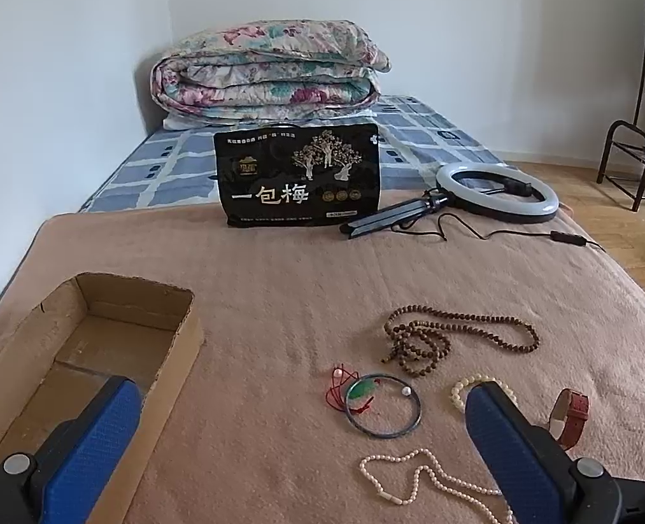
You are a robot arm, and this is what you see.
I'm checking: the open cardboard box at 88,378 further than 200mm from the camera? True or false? True.
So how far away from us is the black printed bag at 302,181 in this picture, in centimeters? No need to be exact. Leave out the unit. 55
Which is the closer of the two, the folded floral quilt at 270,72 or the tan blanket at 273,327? tan blanket
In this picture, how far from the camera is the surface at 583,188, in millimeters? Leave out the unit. 1582
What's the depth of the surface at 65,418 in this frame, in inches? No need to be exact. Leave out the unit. 11
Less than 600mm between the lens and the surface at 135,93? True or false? False.
